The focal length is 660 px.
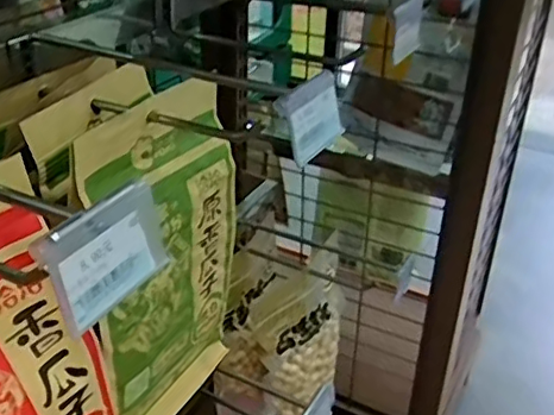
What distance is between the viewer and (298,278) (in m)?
0.723

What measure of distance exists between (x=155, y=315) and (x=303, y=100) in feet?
0.623

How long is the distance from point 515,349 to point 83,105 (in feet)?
4.429

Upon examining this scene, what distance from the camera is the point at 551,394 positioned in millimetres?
1494

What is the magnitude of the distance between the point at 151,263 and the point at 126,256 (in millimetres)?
13

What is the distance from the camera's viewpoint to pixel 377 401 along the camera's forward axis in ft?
3.403

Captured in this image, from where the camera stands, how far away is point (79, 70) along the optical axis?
433 millimetres

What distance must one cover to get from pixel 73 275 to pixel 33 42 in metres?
0.262

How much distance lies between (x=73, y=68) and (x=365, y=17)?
448mm

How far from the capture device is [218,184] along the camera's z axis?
1.504 ft

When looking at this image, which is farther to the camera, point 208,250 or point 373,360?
point 373,360

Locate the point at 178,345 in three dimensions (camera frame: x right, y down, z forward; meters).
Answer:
(-0.071, 0.100, 0.482)

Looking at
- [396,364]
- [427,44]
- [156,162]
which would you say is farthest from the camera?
[396,364]

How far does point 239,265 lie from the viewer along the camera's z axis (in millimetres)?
784

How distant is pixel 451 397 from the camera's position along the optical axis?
1.289 m

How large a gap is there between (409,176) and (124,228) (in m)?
0.702

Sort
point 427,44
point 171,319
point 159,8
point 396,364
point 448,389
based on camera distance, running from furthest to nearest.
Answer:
point 448,389 → point 396,364 → point 427,44 → point 159,8 → point 171,319

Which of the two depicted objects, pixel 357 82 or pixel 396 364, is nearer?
pixel 357 82

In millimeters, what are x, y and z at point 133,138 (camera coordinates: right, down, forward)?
(-83, -40, 385)

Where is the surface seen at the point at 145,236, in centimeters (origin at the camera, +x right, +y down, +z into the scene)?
(-4.6, 1.0, 23.1)

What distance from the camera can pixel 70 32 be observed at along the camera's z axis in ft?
1.611

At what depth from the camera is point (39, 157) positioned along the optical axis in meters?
0.364

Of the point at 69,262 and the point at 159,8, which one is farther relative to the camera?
the point at 159,8
